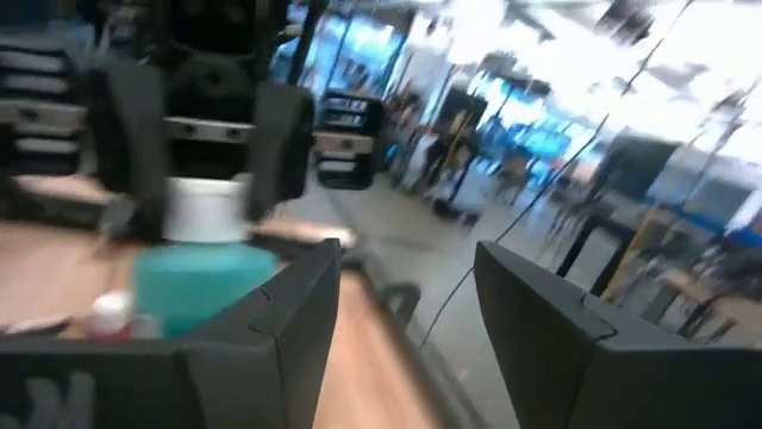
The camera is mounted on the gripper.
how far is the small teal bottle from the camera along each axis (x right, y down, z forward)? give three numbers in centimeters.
(-5.8, 1.8, 12.4)
